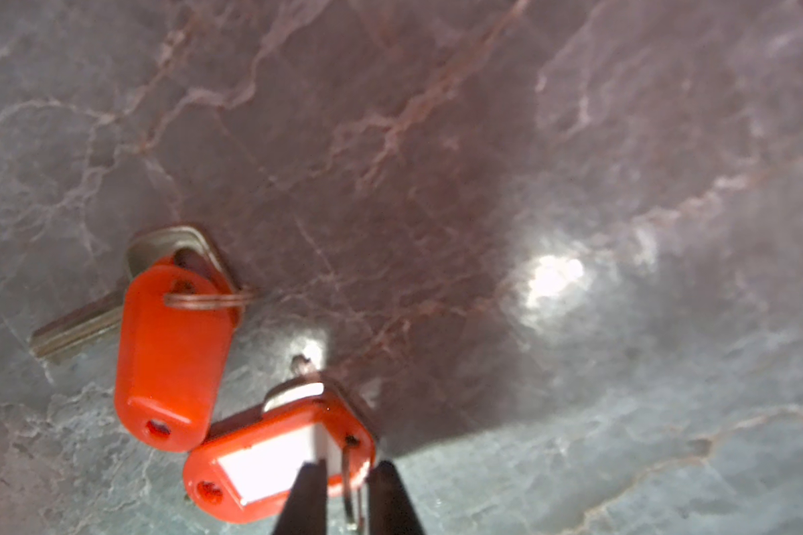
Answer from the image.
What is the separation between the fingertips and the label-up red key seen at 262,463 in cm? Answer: The label-up red key seen at 262,463 is located 2.0 cm from the end effector's fingertips.
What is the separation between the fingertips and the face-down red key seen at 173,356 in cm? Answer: The face-down red key seen at 173,356 is located 4.4 cm from the end effector's fingertips.
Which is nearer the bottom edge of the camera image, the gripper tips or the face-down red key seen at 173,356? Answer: The gripper tips are nearer the bottom of the camera image than the face-down red key seen at 173,356.
